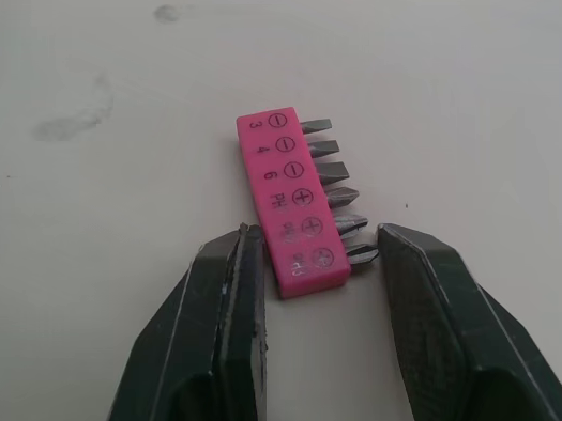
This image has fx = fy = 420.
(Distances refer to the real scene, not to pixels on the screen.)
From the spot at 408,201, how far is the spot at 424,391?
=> Just about 0.057 m.
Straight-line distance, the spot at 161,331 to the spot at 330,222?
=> It's about 0.050 m.
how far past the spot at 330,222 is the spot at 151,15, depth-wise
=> About 0.057 m.
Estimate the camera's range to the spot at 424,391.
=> About 0.067 m.
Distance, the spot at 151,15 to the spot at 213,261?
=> My estimate is 0.119 m.
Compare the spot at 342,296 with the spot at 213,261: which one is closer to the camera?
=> The spot at 213,261 sits closer.
